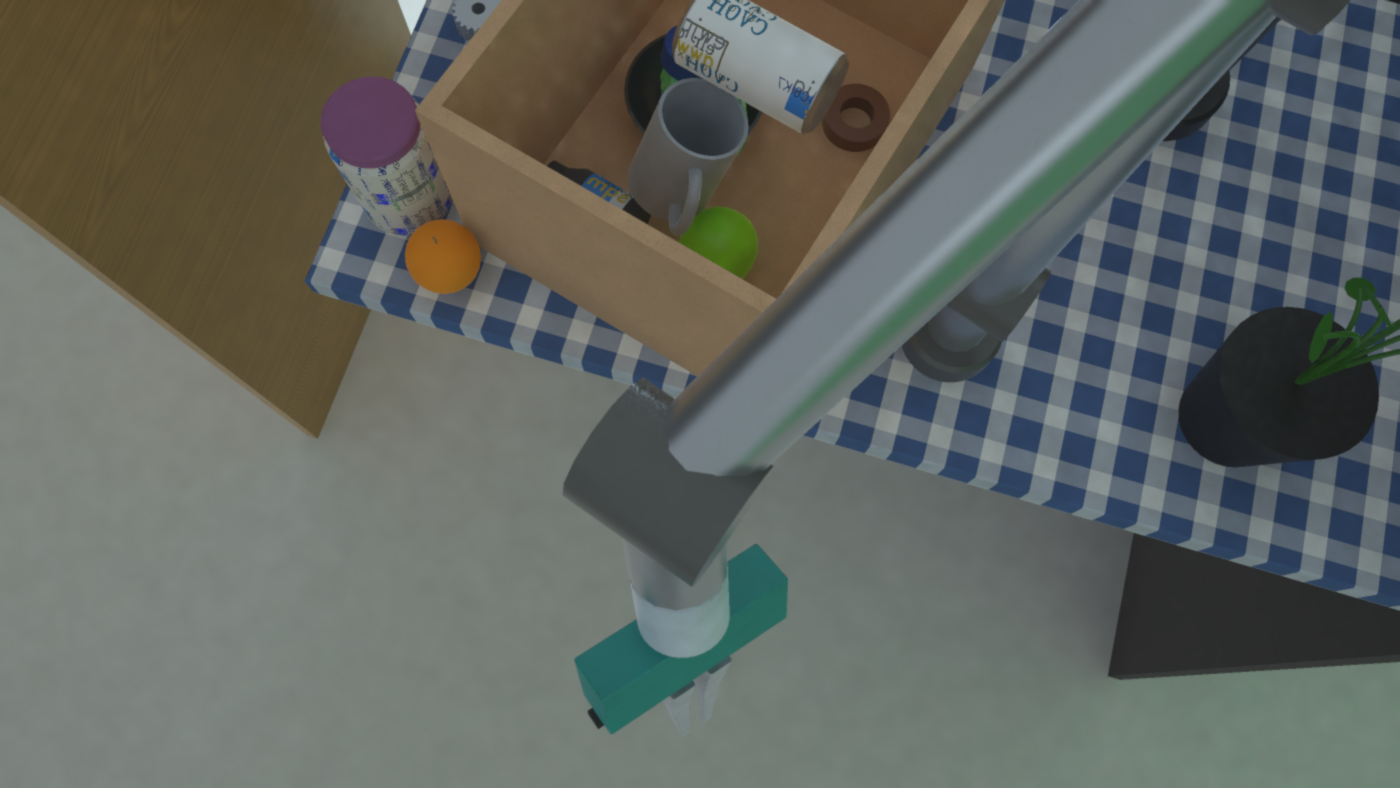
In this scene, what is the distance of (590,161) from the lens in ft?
3.231

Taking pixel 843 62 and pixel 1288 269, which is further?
pixel 1288 269

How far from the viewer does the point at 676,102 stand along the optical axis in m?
0.855

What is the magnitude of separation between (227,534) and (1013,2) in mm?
1407

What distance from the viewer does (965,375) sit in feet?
3.007

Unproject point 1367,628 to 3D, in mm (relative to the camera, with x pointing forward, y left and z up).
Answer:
(1084, -673, -236)

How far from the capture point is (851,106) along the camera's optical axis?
1005 millimetres

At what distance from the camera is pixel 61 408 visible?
178.5 centimetres

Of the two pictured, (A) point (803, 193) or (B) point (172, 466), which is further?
(B) point (172, 466)

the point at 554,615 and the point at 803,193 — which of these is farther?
the point at 554,615

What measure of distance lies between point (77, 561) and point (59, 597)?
0.060 meters

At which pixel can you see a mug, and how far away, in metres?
(680, 169), 0.830 metres

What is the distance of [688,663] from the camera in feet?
1.863

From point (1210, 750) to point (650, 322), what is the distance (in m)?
1.315

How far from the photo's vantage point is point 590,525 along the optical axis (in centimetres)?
175.3

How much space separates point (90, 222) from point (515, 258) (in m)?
0.467

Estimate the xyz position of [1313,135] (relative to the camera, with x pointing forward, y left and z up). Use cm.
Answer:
(101.6, -57.9, 24.4)

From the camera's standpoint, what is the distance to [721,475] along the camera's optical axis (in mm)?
442
